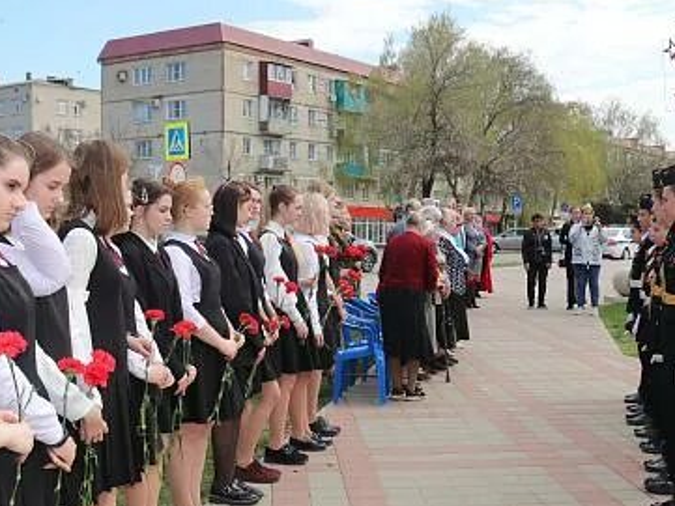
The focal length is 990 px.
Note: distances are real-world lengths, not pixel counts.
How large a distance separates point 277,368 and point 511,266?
1280 inches

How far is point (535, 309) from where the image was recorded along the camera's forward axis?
1991 centimetres

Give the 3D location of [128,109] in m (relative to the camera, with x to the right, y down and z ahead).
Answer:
(-14.54, -10.00, 68.57)

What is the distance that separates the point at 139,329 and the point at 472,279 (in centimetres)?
1303

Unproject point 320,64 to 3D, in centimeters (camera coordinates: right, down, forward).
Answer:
(-121, -1362, 7133)

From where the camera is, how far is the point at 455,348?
13.4 meters

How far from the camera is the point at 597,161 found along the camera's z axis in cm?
6624

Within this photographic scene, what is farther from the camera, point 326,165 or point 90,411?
point 326,165

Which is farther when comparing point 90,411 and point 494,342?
point 494,342

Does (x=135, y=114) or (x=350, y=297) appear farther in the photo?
(x=135, y=114)

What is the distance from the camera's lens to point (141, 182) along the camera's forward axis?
16.0 feet

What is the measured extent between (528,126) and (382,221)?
1962 cm

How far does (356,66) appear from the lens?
245 ft

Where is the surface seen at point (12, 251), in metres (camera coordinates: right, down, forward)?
(-1.10, -0.01, 3.33)

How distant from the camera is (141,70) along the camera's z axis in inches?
2654

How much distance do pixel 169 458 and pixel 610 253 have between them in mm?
40116

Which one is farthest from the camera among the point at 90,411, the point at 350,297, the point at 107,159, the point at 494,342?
the point at 494,342

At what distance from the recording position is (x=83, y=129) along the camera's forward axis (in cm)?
7811

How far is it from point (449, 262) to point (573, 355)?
2.35m

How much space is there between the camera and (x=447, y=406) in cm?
956

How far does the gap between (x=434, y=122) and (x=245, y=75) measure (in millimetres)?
20212

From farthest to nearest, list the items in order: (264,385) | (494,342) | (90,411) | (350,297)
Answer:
(494,342), (350,297), (264,385), (90,411)

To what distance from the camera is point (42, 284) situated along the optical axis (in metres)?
3.42
